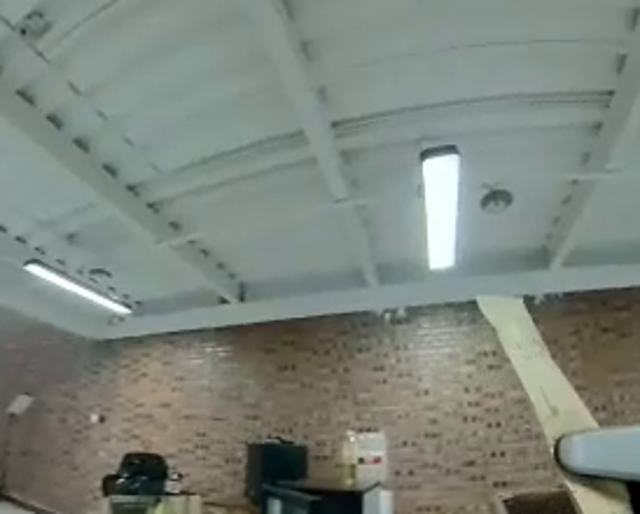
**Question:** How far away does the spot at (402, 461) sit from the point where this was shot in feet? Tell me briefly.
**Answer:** About 10.5 ft.

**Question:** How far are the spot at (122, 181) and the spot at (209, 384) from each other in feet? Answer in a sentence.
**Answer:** My estimate is 9.2 ft.

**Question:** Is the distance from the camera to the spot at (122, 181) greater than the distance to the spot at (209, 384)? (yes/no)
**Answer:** No

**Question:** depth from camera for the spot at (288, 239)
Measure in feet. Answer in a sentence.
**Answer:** I'd say 13.1 ft.

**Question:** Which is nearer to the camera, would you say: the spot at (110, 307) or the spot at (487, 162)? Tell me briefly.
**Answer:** The spot at (487, 162), it seems.

